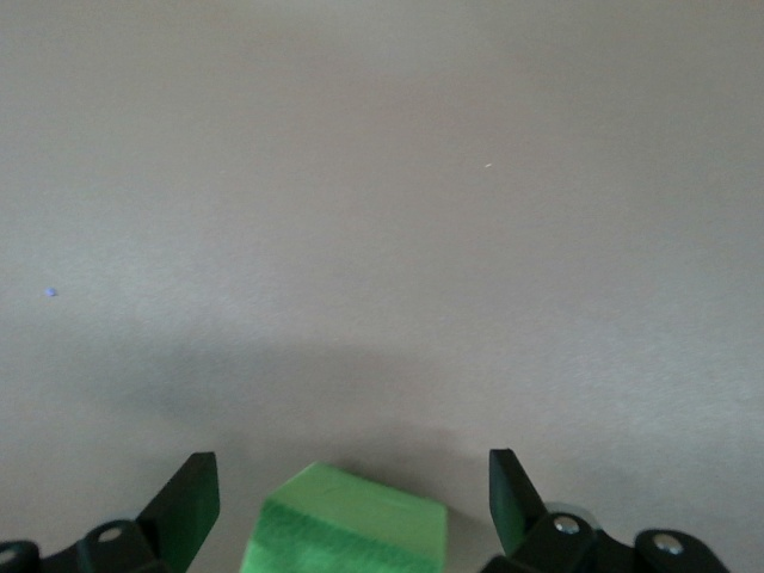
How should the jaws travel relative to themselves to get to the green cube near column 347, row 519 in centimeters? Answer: left: 0.2 centimeters / down: 1.5 centimeters / back: 1.4 centimeters
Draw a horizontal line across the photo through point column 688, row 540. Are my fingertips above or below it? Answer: above
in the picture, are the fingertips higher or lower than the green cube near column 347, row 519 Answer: higher
